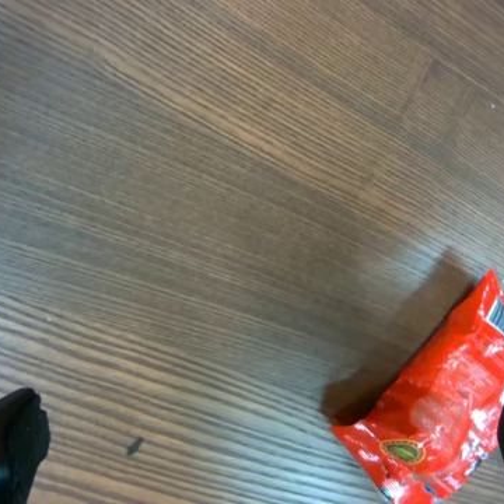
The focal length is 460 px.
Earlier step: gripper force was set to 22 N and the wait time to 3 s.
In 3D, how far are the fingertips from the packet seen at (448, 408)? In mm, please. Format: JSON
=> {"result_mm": 236}
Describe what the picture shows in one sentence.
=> A shiny red packet lies on a brown wood-grain surface at the lower right, with black gripper parts visible at the left and right edges.
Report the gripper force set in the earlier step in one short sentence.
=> The gripper force was set to 22 N.
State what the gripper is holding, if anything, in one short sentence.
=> The gripper isn't holding anything.
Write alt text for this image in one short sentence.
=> A red packet rests on a brown wood-grain surface.
